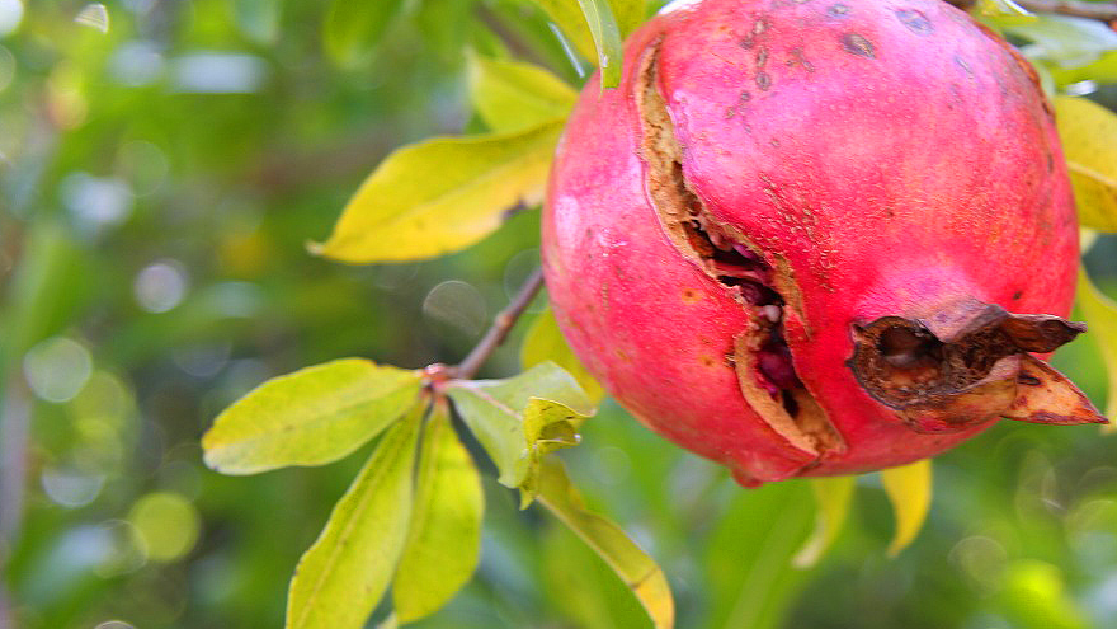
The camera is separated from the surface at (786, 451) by 28 cm.
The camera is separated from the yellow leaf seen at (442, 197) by 34 cm.
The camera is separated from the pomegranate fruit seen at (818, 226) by 27 cm.
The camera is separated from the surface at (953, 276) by 27 cm.
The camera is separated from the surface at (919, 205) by 27 cm.
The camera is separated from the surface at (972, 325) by 26 cm.
